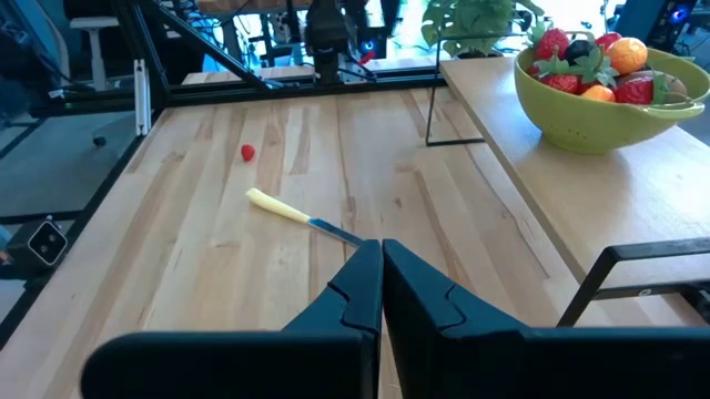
In the wrist camera view, aligning the jaws with the green bowl located at (594, 115) takes a move of 17.6 cm right and 1.8 cm up.
The axial distance from the jaws to the green bowl located at (594, 115) is 18.7 cm.
